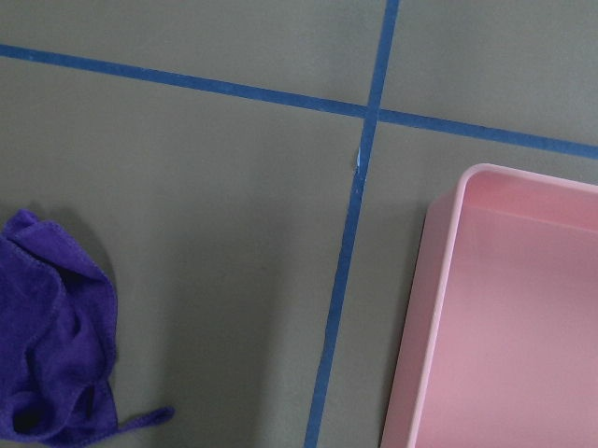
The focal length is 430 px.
Distance of the spot at (417, 196) from the lens? No need to be exact.
343 millimetres

Distance of the spot at (427, 244) from the lens? No need to be exact.
308 millimetres

Distance of the spot at (123, 116) from the lens? No need to be exact.
356 millimetres

Distance of the spot at (494, 309) from the lens? No need to be exact.
335 millimetres

Distance of the spot at (2, 378) from the lens? No need to be exact.
337 millimetres

Distance of the spot at (165, 264) from the lens? No need to be exact.
350 millimetres

Please tell me the depth of the spot at (506, 180) as seen from the camera. No need to be exact.
253 millimetres

